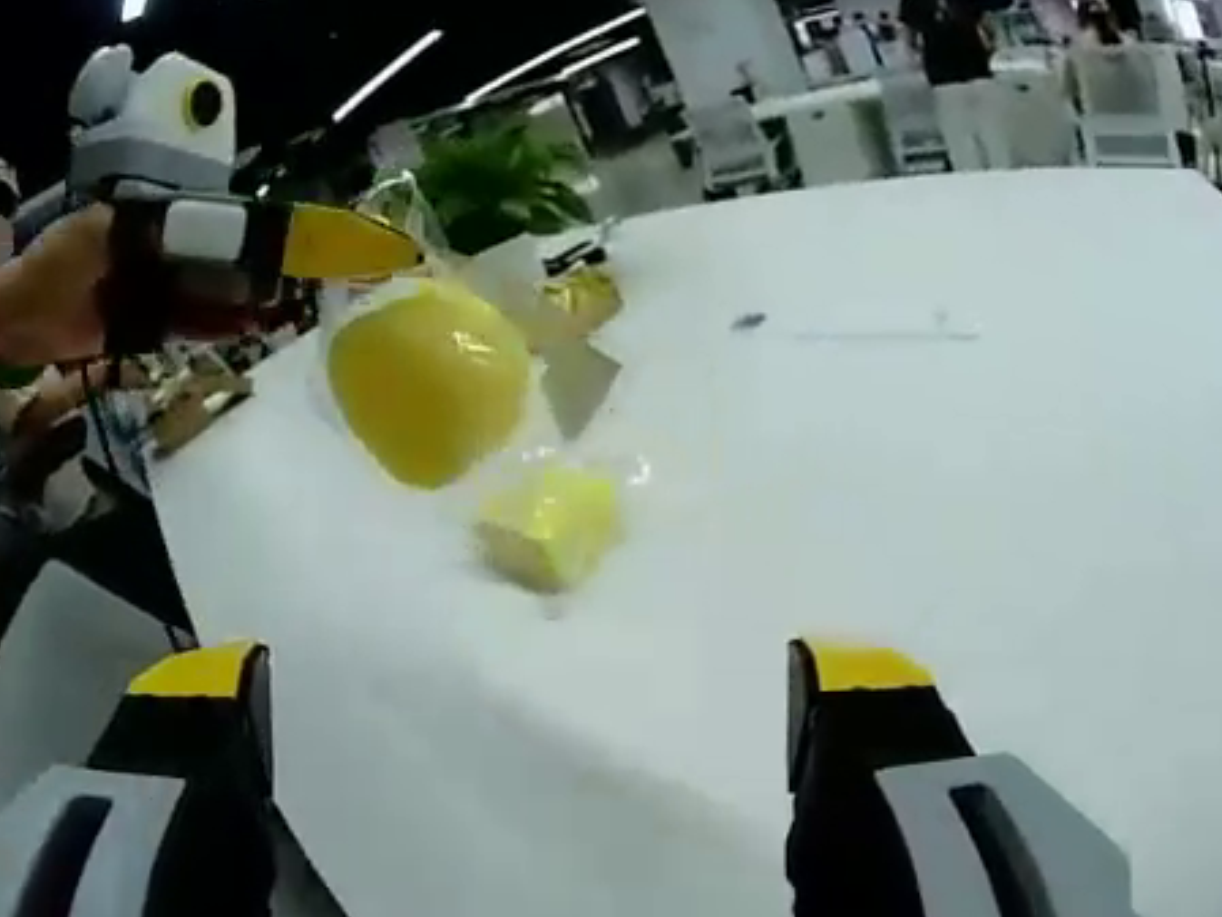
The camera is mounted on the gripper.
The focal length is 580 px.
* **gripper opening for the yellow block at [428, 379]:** 3.0 in
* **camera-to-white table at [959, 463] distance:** 11.3 in
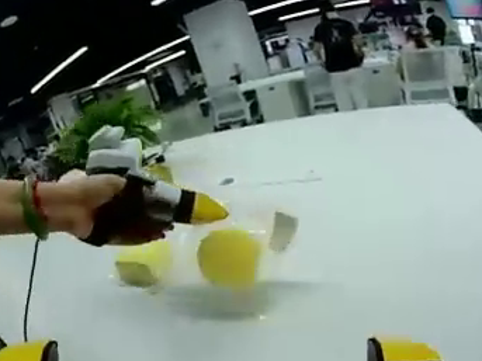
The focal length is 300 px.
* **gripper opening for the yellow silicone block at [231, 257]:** 3.0 in
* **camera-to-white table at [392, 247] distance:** 13.9 in
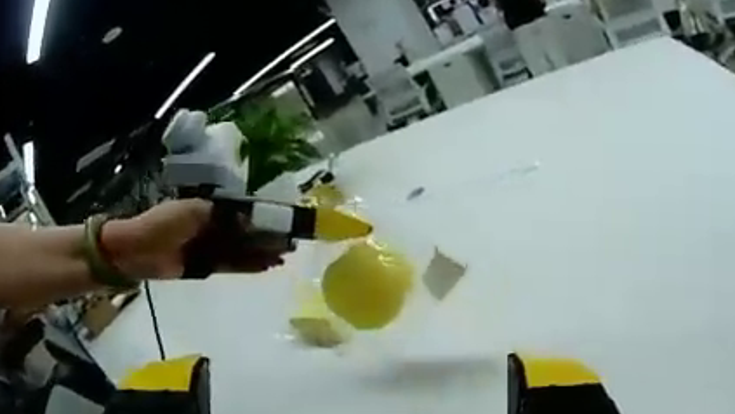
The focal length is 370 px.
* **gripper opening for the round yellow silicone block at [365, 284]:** 2.9 in
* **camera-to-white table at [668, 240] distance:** 10.5 in
